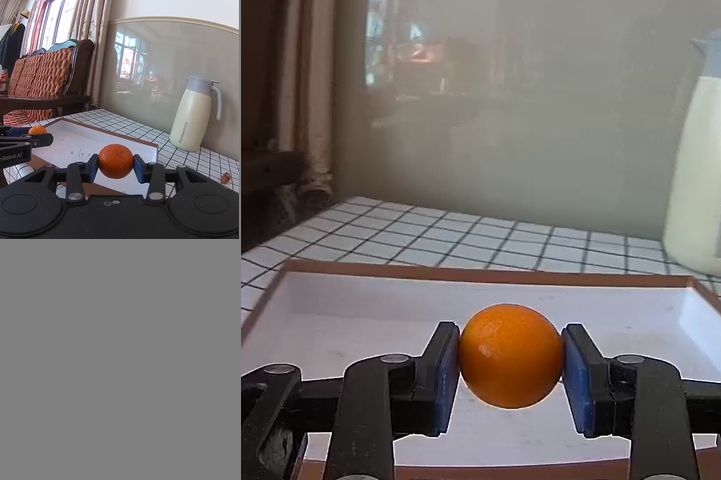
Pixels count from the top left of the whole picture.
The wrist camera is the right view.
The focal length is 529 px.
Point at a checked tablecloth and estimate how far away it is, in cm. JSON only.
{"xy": [442, 238], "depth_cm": 59.5}
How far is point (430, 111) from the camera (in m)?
0.722
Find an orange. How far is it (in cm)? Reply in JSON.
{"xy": [512, 347], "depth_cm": 13.2}
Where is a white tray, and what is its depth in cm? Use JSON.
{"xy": [342, 308], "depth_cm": 38.3}
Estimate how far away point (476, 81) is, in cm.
69.9
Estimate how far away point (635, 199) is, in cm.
69.0
